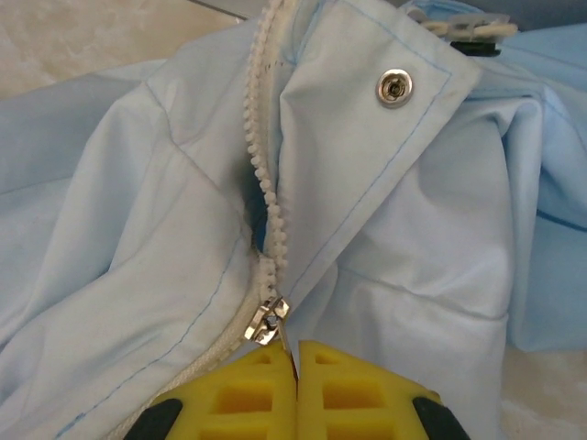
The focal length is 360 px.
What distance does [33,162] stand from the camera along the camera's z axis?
0.208 meters

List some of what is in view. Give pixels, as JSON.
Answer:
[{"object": "metal snap", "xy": [393, 87]}, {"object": "pale zipper teeth", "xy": [261, 165]}, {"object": "metal zipper slider", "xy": [264, 321]}]

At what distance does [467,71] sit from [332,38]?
0.152 ft

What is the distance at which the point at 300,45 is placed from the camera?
0.380 ft

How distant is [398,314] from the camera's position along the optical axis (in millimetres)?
153

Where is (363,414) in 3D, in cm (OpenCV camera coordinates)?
(1.2, 3.2, 5.9)

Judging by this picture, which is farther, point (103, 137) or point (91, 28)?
point (91, 28)

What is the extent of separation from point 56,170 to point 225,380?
196 millimetres

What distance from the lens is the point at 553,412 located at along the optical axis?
157mm

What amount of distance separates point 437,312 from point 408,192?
5.2cm

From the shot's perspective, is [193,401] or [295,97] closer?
[193,401]

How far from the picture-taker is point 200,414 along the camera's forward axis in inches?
2.36

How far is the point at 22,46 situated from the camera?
0.778 ft

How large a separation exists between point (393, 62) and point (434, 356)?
4.59 inches

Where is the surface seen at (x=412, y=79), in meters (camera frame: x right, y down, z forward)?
(0.040, -0.049, 0.120)

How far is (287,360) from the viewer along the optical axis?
7.8 centimetres

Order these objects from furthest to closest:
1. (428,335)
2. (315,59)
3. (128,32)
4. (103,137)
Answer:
(128,32)
(103,137)
(428,335)
(315,59)

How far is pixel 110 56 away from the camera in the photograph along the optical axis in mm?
227
